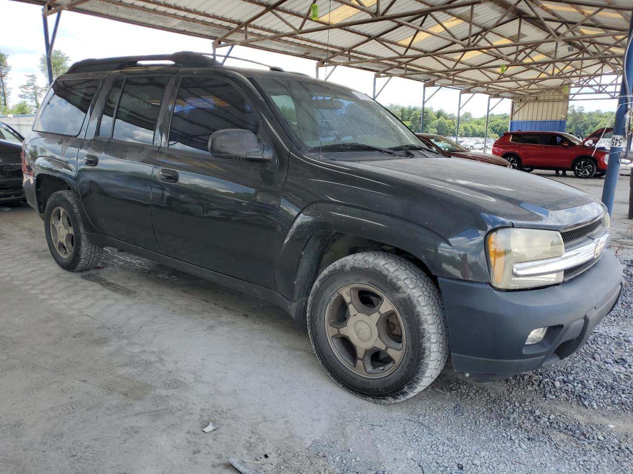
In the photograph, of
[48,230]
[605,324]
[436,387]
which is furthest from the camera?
[48,230]

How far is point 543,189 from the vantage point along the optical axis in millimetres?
2613

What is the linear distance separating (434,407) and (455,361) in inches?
16.1

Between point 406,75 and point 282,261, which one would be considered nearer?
point 282,261

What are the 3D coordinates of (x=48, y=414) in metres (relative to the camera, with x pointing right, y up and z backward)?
(-1.31, -0.87, -2.29)

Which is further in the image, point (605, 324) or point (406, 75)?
point (406, 75)

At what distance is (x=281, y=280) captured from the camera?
274cm

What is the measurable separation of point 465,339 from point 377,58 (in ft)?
56.4

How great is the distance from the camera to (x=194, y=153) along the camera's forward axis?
10.0 ft

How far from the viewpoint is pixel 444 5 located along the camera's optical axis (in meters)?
11.4

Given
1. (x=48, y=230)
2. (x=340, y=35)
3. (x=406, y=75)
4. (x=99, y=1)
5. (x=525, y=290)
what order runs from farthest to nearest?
1. (x=406, y=75)
2. (x=340, y=35)
3. (x=99, y=1)
4. (x=48, y=230)
5. (x=525, y=290)

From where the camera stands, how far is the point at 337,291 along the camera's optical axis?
248 centimetres

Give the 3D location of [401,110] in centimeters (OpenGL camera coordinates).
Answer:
(442, 654, -2420)

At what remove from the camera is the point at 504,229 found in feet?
6.79

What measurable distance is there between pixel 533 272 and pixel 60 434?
7.50 ft

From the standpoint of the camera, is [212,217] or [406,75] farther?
[406,75]

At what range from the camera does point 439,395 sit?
102 inches

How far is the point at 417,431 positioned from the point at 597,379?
4.20 ft

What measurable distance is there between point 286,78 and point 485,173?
1.48 meters

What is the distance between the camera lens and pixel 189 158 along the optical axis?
10.1 feet

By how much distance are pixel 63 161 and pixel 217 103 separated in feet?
6.07

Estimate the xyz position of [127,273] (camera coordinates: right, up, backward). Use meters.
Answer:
(-1.79, -0.35, -4.44)

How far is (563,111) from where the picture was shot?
1361 inches
